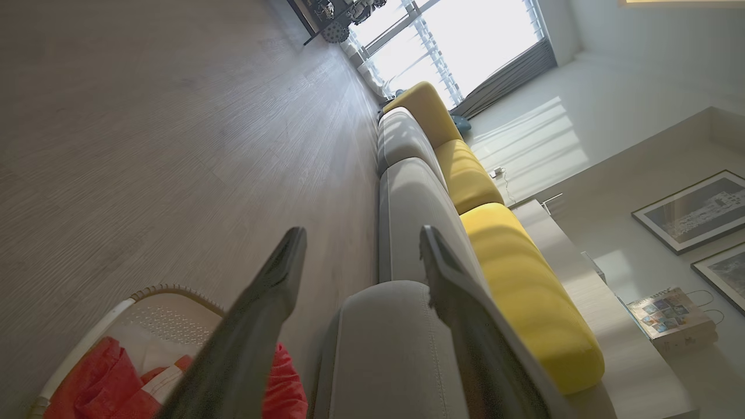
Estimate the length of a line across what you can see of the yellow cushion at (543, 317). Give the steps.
Physical size ≈ 109.7 cm
Endpoints: (472, 210), (590, 386)
Apparent size = √((590 - 472)² + (386 - 210)²) = 212 px
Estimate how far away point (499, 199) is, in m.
2.061
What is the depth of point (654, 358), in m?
1.137
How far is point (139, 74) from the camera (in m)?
0.678
